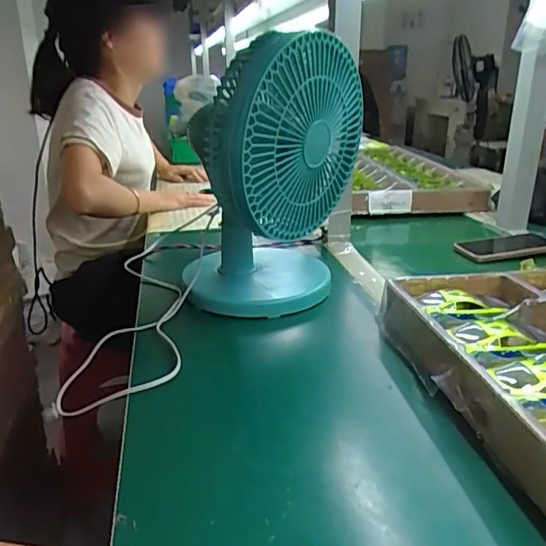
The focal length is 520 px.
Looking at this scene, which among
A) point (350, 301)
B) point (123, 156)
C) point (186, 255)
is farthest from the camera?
point (123, 156)

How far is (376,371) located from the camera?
53.1cm

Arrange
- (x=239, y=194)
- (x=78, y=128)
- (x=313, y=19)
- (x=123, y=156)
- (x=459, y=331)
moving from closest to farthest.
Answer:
(x=459, y=331) < (x=239, y=194) < (x=78, y=128) < (x=123, y=156) < (x=313, y=19)

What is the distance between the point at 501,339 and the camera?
50.4cm

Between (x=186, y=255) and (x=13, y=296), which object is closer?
(x=186, y=255)

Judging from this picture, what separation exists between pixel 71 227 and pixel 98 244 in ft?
0.47

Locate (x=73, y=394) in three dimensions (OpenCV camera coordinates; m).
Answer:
(-0.201, 0.123, 0.524)

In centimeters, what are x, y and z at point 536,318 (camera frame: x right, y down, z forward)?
(28.0, 4.8, 55.1)

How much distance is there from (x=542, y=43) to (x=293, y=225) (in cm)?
50.9

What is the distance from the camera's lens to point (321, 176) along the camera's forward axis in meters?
0.62

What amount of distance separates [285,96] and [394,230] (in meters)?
0.58

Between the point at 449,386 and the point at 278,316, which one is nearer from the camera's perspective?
the point at 449,386

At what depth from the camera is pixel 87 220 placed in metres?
1.24

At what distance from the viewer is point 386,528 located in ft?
1.13

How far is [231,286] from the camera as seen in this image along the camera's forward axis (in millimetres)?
690

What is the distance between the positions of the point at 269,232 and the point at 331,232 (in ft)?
1.02

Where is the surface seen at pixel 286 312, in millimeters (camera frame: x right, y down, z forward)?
(16, 49, 637)

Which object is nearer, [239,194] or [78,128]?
[239,194]

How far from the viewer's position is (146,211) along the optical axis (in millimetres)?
1125

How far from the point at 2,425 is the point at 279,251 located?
2.246ft

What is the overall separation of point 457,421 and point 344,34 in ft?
1.89

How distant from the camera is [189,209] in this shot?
1.17 metres

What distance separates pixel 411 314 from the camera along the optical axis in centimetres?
53.3
